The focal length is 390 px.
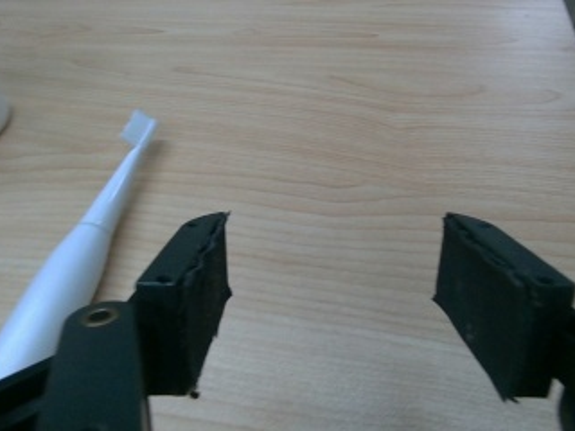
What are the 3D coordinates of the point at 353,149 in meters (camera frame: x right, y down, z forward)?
(0.037, -0.036, 0.216)

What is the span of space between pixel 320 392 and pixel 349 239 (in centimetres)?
6.8

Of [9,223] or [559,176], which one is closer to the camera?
[559,176]

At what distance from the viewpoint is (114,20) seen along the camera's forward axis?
35.2cm

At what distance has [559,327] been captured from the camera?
0.219 ft

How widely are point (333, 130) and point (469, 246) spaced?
15.6 centimetres

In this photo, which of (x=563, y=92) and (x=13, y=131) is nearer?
(x=563, y=92)

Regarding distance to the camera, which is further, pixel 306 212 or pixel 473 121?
pixel 473 121

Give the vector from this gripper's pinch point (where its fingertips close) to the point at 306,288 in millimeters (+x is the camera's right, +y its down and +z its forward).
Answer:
(-4, 25, 56)

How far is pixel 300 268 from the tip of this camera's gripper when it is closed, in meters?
0.065

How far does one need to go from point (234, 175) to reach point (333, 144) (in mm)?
58

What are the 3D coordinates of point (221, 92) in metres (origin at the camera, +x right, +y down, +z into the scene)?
(-0.044, -0.083, 0.264)

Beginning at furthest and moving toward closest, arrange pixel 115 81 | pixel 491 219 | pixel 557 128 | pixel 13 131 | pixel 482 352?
1. pixel 115 81
2. pixel 13 131
3. pixel 557 128
4. pixel 491 219
5. pixel 482 352

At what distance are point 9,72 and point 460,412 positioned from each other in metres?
0.379

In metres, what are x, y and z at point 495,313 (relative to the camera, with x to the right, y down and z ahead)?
(0.041, 0.019, 0.076)

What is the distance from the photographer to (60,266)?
16.4 centimetres

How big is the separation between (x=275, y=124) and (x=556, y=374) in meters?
0.196

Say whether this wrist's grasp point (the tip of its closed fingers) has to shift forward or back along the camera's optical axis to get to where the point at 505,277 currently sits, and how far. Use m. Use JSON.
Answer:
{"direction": "back", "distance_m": 0.040}

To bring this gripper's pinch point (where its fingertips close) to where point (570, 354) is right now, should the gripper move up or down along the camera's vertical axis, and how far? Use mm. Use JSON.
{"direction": "down", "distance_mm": 18}

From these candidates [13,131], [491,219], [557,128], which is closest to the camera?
[491,219]

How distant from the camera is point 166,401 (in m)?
0.146

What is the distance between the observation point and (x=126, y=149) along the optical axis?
9.38 inches

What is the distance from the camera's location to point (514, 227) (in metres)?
0.175

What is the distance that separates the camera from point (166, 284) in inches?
2.69

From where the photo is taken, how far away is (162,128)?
24.7 cm

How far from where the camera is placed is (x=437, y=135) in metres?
0.217

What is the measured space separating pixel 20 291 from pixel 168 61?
0.631 feet
